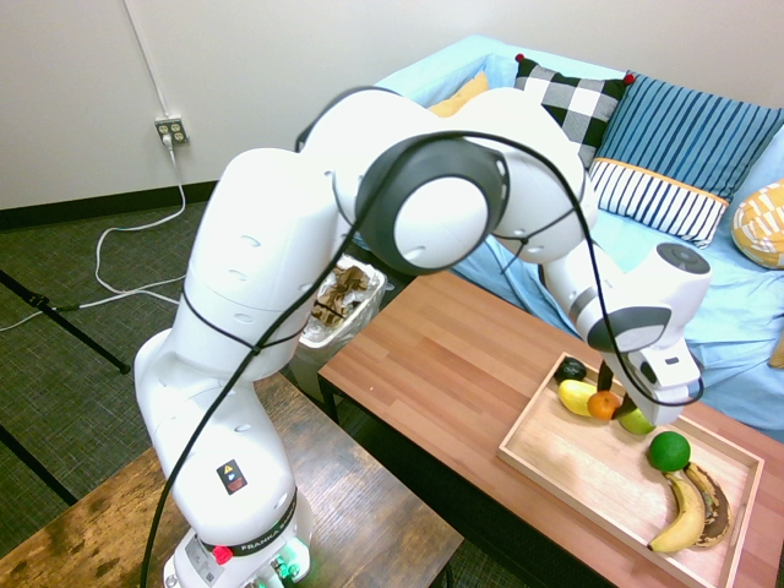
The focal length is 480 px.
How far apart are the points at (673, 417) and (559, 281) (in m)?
0.266
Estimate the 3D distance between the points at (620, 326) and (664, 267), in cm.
9.1
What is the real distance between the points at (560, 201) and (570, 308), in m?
0.239
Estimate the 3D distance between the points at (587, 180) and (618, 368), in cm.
42.9
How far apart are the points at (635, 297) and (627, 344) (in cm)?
6.7
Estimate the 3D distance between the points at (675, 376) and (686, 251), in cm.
17.3
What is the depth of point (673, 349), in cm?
67.4
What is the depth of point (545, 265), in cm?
67.8
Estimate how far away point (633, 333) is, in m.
0.608
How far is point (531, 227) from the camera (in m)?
0.454
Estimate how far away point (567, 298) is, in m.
0.648
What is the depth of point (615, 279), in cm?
61.4
